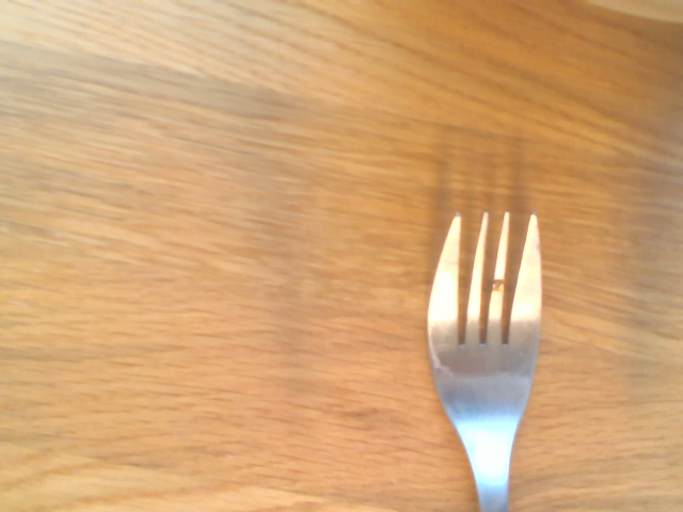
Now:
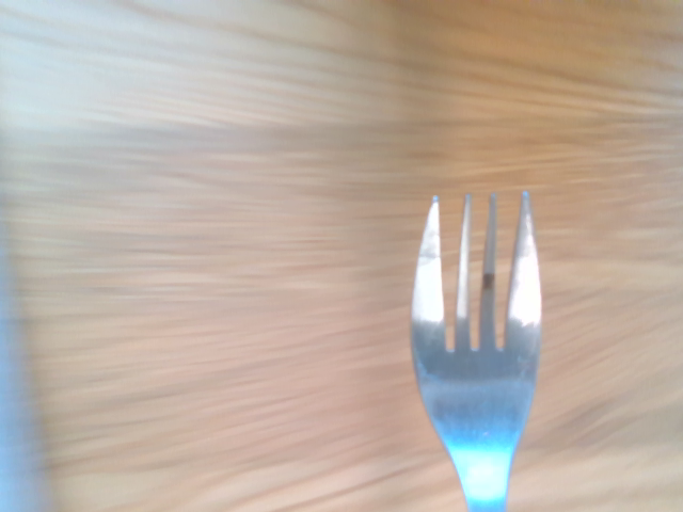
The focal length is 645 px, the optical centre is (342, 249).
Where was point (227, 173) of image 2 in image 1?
[172, 124]
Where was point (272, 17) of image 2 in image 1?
out of view
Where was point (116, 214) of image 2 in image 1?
[35, 143]
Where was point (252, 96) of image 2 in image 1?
[217, 43]
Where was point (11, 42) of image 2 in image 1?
out of view
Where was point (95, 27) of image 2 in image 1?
out of view
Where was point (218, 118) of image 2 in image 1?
[173, 60]
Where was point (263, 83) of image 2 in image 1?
[232, 31]
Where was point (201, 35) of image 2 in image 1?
out of view
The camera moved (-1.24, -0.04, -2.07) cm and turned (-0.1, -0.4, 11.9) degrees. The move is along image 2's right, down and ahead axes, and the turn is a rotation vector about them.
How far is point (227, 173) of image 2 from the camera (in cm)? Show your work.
In image 1: (172, 124)
Lens distortion: small
Corrected for the turn = (172, 124) rotated by (0.1, 0.4, -11.9) degrees = (155, 160)
Shift in x = 155 − 227 = -72 px
Pixels from centre = 155 − 342 = -187 px
Depth = (focal length × move right − pixels from centre × move ahead) ÷ shift = (645 × (-1.24) − (-187) × (-2.07)) ÷ (-72) = (-799.8 − 387.09) ÷ (-72) = -1186.89 ÷ (-72) = 16.5 cm
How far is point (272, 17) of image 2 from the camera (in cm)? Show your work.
In image 1: out of view, so can't triangulate
Depth ≈ 16.2 cm
